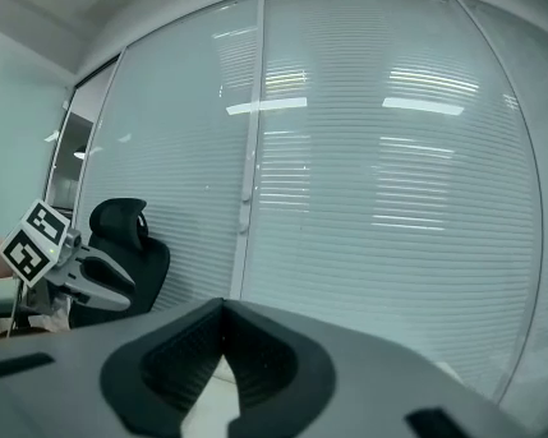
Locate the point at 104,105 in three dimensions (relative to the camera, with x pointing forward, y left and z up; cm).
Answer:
(85.3, 111.0, 77.1)

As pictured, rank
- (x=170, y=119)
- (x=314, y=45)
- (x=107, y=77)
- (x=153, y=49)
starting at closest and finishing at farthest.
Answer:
1. (x=314, y=45)
2. (x=170, y=119)
3. (x=153, y=49)
4. (x=107, y=77)

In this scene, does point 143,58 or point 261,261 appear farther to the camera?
point 143,58

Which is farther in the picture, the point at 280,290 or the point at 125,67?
the point at 125,67

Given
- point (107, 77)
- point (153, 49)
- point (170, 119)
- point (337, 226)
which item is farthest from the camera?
point (107, 77)

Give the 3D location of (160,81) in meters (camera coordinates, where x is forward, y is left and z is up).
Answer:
(0.757, 0.572, 0.735)

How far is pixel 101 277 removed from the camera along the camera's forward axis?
0.736 ft

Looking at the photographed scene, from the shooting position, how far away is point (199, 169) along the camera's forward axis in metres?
0.661

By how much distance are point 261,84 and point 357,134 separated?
1.312 feet

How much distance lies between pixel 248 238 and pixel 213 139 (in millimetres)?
389

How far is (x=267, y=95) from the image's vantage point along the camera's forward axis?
63.6 cm

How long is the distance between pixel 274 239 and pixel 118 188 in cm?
79.7

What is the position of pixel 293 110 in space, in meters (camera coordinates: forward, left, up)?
(0.613, -0.076, 0.370)

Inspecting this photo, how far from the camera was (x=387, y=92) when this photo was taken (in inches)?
21.69

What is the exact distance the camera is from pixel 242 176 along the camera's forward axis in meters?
0.627

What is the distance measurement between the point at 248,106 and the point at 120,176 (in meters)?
0.703

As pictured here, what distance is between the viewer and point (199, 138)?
0.673 meters

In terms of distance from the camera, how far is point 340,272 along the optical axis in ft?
1.779

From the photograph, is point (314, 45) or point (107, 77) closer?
point (314, 45)

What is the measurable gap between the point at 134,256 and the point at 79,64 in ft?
8.379

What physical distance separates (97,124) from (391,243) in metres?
1.643

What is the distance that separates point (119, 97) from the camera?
0.823 meters

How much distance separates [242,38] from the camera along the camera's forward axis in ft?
2.241
